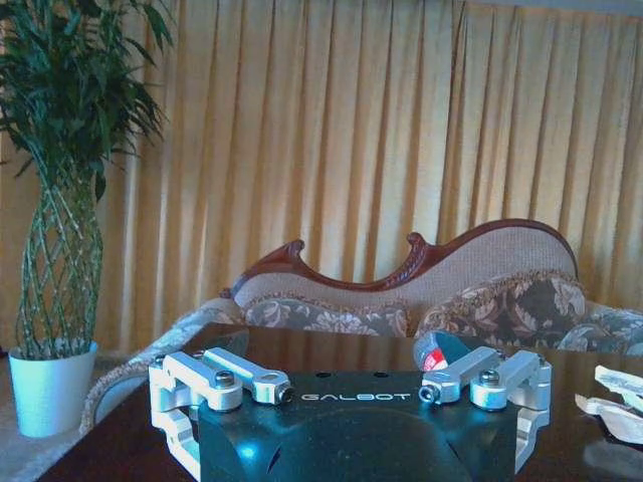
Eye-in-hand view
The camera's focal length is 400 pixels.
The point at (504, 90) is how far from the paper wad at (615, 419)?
2.39 meters
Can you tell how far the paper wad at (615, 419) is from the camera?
0.44 meters
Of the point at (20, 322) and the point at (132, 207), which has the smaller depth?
the point at (20, 322)
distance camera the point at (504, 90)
2.39 meters
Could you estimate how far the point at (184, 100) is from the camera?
2.32 meters
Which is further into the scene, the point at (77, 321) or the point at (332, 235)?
the point at (332, 235)
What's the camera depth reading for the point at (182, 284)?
2.41 meters
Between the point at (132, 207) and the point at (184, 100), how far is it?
0.70 meters
